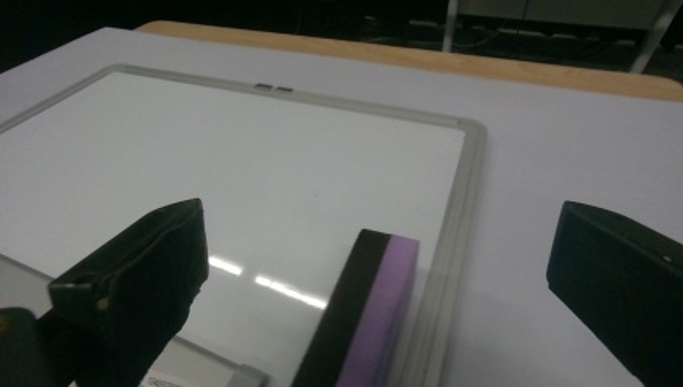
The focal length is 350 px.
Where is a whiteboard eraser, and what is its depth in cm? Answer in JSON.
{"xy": [364, 318], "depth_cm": 13.8}
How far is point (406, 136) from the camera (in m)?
0.299
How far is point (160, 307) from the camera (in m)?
0.067
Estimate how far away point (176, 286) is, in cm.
7.2
